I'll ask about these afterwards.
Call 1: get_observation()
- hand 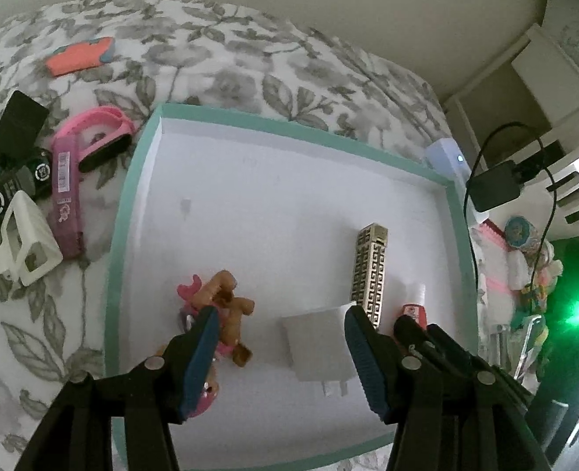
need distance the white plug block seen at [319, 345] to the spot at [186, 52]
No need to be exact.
286 millimetres
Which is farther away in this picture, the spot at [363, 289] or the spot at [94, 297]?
The spot at [363, 289]
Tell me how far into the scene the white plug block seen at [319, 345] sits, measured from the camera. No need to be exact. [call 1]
150 millimetres
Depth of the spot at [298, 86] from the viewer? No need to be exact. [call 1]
238 millimetres
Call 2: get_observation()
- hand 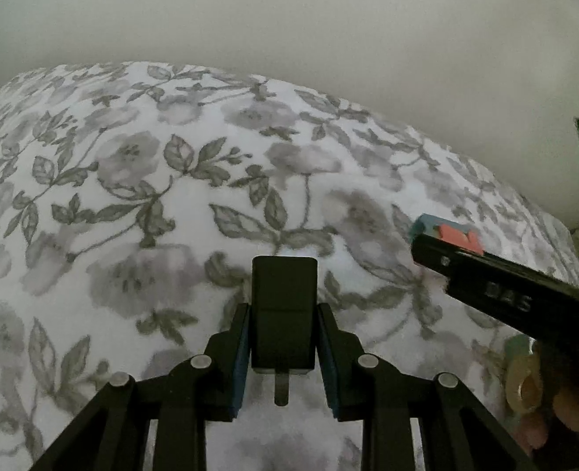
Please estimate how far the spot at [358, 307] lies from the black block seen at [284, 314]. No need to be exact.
79 millimetres
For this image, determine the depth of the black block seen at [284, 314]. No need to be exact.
113 millimetres
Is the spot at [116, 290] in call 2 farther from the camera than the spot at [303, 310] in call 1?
No
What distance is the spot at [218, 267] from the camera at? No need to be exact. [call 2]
166 millimetres
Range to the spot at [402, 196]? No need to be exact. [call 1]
250 millimetres
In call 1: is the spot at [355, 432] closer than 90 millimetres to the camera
No
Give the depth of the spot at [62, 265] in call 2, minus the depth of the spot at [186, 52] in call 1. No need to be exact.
-76 millimetres
